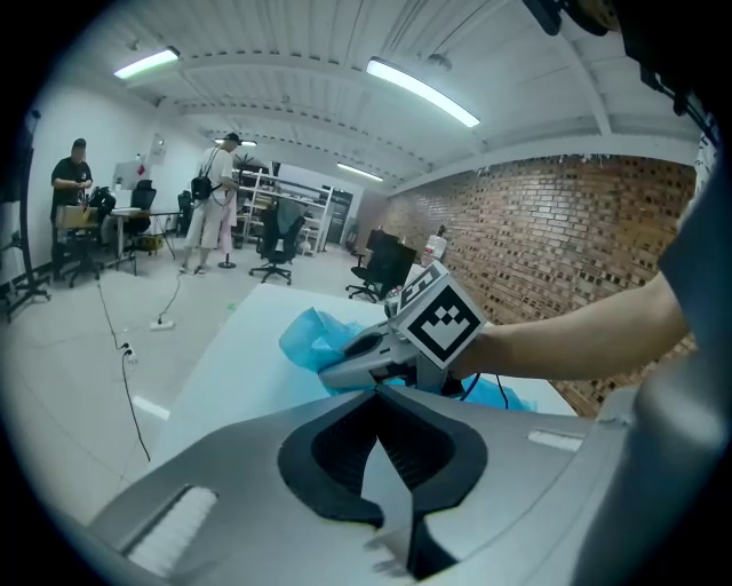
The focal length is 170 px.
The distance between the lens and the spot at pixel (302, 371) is 28 cm.
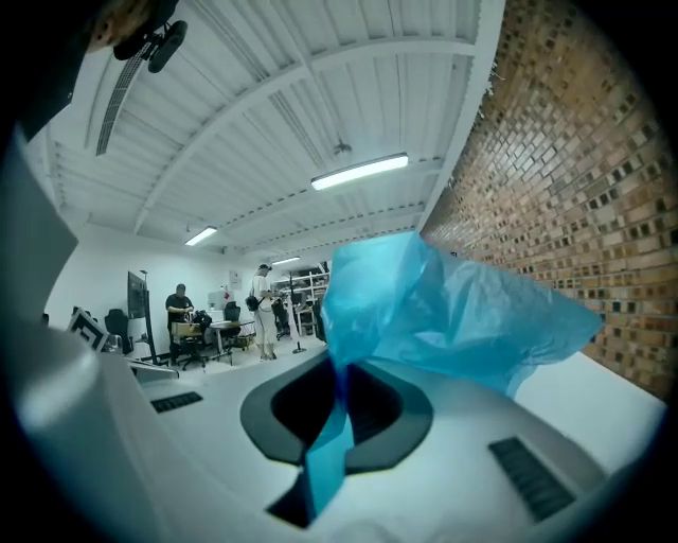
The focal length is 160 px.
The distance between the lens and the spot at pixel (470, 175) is 123 cm.
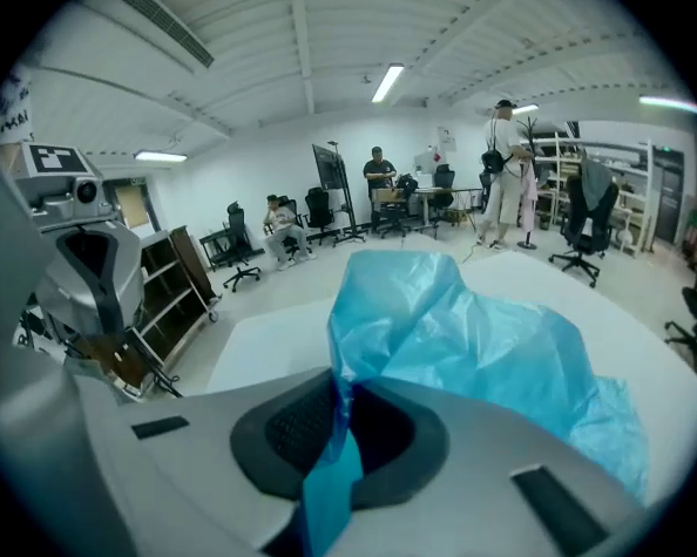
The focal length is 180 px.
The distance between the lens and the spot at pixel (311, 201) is 353 cm.
